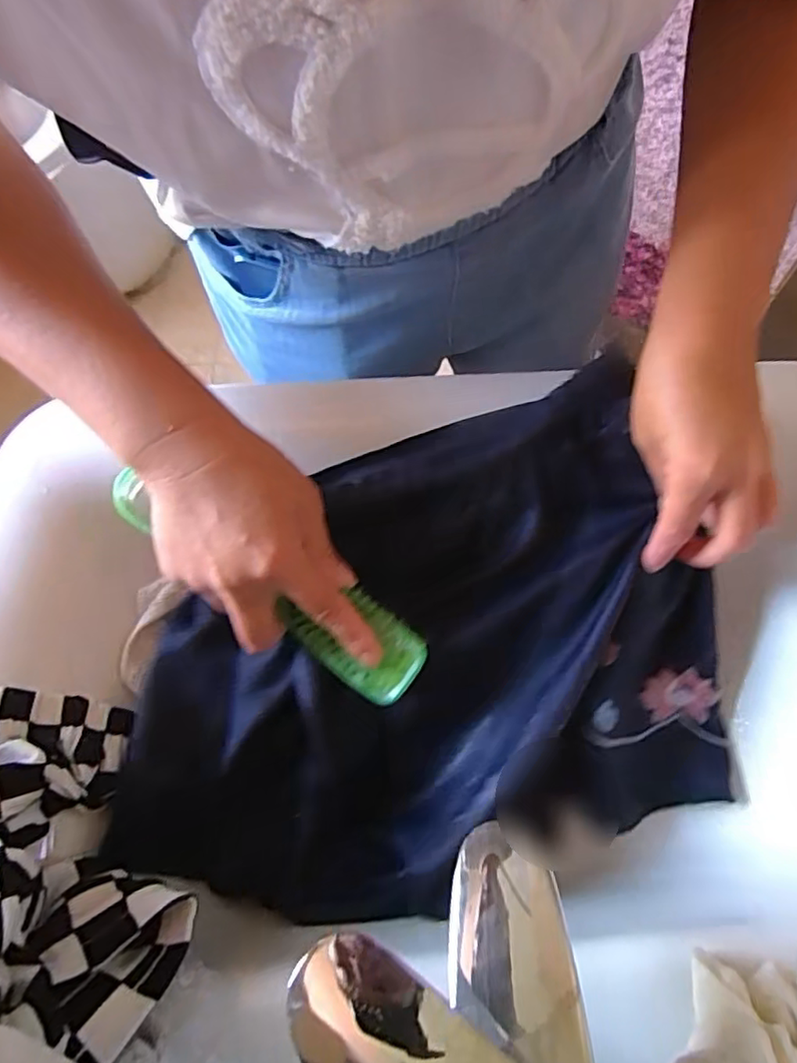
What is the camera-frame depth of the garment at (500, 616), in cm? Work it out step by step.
Edge pixels: (102, 841), (713, 595)
Real span across the view ≈ 37.9 cm
Apparent span = √((713 - 102)² + (841 - 595)²) = 659 px
Focal length ≈ 620 px
Depth = focal length · real span / apparent span = 620 · 37.9 / 659 = 35.7 cm
